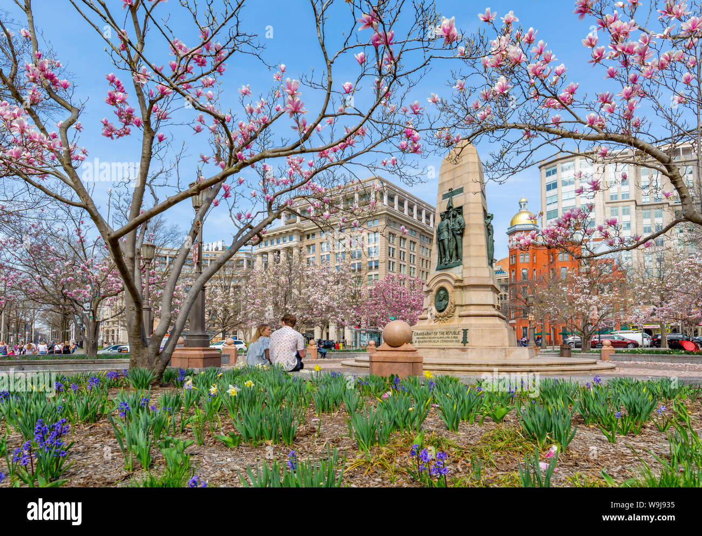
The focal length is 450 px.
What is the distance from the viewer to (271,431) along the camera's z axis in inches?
152

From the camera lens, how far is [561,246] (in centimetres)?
916

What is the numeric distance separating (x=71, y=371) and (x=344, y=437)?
11.0 metres

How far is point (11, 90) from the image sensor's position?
6.74 m

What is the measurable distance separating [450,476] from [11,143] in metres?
10.5

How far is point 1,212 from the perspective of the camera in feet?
41.8

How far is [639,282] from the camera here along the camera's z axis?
41.5 metres

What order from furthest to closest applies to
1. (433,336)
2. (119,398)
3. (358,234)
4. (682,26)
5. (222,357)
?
(222,357) > (433,336) > (358,234) > (682,26) > (119,398)

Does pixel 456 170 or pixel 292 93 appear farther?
pixel 456 170

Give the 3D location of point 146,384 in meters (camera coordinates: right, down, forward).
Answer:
(-3.15, 1.80, 7.02)

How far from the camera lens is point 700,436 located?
14.5 feet

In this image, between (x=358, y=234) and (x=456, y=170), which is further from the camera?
(x=456, y=170)

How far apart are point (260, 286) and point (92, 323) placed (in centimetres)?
2542

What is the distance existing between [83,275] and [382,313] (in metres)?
32.6

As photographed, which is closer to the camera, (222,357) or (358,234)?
(358,234)

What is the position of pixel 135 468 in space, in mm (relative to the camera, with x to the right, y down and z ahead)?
(-1634, 1523, 3445)

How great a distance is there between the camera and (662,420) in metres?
4.93

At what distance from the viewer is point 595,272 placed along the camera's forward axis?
39.0 meters

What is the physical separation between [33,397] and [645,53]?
8.36 meters

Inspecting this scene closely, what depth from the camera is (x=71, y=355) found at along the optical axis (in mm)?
24250

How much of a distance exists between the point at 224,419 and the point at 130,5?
244 inches

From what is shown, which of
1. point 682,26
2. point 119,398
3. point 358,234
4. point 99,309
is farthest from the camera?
point 99,309
